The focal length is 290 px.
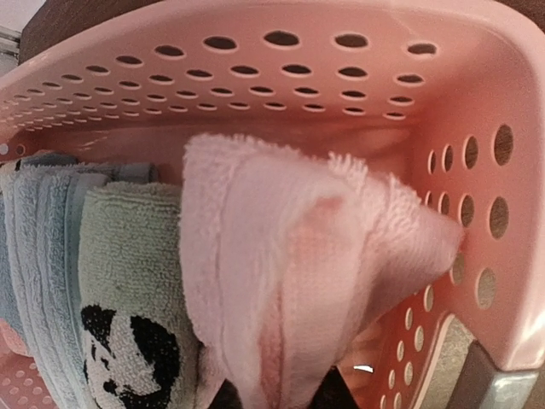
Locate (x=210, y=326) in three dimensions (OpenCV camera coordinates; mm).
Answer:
(-16, 31, 67)

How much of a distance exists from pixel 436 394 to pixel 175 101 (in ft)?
0.62

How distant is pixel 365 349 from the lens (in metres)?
0.13

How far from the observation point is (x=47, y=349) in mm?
95

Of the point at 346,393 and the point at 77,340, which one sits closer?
the point at 346,393

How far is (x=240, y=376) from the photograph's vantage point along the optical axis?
6.1 centimetres

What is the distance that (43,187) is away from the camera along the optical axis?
0.09 metres

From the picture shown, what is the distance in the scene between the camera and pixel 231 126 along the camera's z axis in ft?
0.43

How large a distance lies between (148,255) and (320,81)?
7.3 centimetres

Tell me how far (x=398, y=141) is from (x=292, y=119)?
0.05 meters

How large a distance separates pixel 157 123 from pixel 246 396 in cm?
12.9

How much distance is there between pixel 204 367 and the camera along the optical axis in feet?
0.26

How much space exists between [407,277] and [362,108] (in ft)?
0.20

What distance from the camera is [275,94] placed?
0.09 metres

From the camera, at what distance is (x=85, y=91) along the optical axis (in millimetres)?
92

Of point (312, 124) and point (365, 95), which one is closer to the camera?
point (365, 95)

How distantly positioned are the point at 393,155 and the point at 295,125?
4.5 cm

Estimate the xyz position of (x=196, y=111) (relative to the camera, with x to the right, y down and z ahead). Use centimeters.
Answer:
(-3.3, -4.1, 11.8)

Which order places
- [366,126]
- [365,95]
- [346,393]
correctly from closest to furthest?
[346,393] < [365,95] < [366,126]

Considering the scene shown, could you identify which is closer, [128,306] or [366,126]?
[128,306]

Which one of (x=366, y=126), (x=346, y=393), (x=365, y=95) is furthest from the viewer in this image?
(x=366, y=126)

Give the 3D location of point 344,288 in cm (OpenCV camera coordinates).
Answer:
(1.6, 1.8, 5.9)

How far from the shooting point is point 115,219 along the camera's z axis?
8.0 cm
